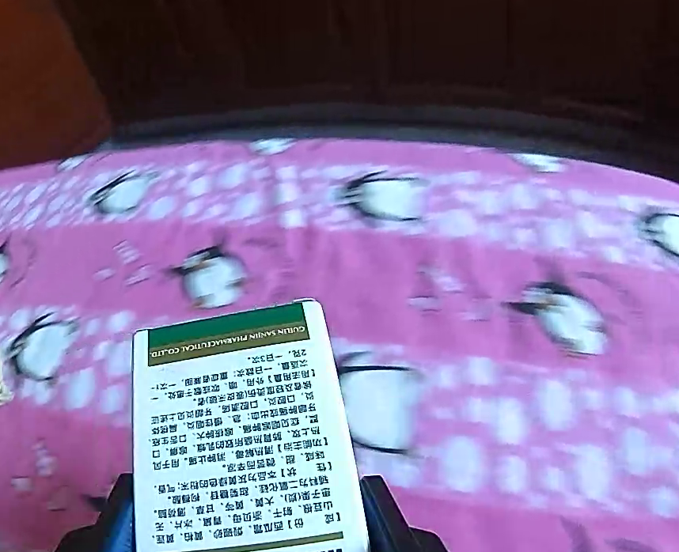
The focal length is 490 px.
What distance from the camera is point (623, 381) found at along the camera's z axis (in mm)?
200

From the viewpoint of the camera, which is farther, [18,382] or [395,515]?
[18,382]

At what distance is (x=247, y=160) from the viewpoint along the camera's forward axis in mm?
337

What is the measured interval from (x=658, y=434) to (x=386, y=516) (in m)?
0.166

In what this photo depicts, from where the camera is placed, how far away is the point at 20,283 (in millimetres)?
286

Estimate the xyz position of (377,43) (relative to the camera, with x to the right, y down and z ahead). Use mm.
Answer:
(115, -577, 1114)

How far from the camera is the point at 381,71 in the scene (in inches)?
46.16

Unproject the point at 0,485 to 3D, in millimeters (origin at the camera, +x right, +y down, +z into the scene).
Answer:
(-170, 102, 186)

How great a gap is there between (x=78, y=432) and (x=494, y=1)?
1168mm

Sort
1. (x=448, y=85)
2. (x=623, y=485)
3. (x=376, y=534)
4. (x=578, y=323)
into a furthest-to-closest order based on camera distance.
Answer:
(x=448, y=85) → (x=578, y=323) → (x=623, y=485) → (x=376, y=534)

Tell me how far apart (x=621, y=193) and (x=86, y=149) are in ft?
4.474

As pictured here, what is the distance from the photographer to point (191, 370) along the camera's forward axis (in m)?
0.113

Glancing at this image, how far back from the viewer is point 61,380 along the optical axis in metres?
0.228

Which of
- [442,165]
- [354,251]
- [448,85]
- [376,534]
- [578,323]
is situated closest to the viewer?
[376,534]

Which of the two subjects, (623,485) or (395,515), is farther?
(623,485)

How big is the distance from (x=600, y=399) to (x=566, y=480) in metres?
0.043

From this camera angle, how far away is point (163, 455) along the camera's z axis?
0.099 m

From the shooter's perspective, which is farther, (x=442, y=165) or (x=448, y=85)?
(x=448, y=85)

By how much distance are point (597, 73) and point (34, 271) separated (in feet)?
4.144

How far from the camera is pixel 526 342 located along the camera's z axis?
220 mm

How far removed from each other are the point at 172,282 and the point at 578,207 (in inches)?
9.80

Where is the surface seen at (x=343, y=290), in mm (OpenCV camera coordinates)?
(2, 7, 250)

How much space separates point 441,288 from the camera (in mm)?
246
